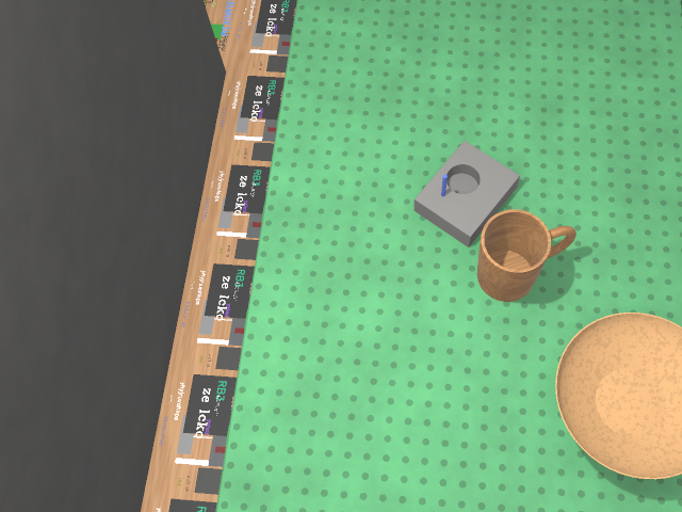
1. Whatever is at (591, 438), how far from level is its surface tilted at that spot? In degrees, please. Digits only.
36
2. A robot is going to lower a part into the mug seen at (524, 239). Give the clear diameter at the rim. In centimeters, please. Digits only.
6.5
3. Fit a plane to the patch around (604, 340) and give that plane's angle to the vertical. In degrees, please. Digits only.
52
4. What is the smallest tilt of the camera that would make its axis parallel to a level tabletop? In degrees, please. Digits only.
66
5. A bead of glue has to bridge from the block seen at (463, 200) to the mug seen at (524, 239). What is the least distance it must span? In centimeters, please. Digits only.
1.9
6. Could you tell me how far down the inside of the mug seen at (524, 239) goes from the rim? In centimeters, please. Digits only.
8.9
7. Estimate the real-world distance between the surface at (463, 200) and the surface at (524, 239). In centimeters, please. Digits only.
8.5
